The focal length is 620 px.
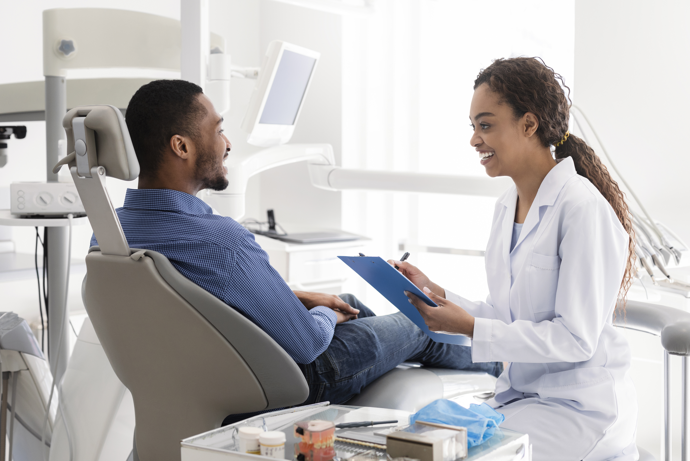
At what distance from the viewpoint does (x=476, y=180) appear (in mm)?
1971

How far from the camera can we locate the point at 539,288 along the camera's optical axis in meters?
1.16

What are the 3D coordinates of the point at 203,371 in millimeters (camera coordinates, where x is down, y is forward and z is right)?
(252, 1101, -252)

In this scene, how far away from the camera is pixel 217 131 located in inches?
51.9

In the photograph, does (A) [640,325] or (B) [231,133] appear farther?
(B) [231,133]

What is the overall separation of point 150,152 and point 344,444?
73cm

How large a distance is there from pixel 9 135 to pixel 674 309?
2480 millimetres

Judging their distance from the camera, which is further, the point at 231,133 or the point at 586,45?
the point at 231,133

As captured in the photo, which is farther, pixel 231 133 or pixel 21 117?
pixel 231 133

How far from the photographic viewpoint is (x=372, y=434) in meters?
0.85

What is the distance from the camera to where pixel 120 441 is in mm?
1539

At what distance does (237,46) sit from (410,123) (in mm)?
1120

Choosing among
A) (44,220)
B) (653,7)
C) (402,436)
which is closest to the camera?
(402,436)

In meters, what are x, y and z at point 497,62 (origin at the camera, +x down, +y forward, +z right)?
(-0.34, 1.24, 0.31)

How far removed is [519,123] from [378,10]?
2422 mm

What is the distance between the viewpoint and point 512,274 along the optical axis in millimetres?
1258

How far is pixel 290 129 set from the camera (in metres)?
2.44

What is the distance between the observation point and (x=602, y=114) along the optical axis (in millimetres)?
2363

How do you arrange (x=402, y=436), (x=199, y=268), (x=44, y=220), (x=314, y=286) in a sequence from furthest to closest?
(x=314, y=286)
(x=44, y=220)
(x=199, y=268)
(x=402, y=436)

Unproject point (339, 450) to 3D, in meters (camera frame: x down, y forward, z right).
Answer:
(0.28, 0.79, -0.01)

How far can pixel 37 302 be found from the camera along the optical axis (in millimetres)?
2889

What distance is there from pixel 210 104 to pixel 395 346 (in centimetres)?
70

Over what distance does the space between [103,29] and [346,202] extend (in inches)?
69.4
